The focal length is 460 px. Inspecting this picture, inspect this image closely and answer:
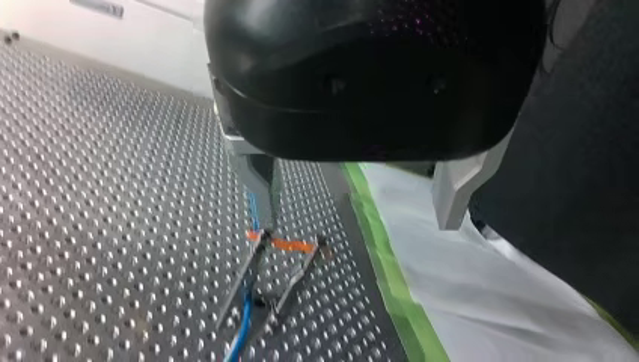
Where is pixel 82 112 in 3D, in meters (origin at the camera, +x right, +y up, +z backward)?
(-0.303, 0.104, -0.575)

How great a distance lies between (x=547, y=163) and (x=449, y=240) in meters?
0.233

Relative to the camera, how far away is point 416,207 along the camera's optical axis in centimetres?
77.4

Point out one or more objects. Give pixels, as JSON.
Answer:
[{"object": "orange-tipped clip", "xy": [284, 245]}]

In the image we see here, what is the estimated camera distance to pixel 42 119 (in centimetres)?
52.4

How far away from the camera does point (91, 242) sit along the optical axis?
38.7cm

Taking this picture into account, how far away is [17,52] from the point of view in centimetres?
65.0

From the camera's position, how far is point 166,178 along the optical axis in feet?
1.711

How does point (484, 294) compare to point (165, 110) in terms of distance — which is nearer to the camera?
point (484, 294)

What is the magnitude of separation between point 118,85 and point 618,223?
0.798 meters

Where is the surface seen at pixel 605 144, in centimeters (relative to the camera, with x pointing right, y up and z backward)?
(44.4, 8.1, -72.8)

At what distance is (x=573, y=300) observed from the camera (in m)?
0.720

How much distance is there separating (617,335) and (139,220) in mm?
670

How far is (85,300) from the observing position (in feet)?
1.098

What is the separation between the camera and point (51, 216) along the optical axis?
39.4 cm

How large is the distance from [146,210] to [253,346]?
0.186 m

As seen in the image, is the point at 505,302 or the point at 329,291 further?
the point at 505,302

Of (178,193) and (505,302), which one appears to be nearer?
(178,193)
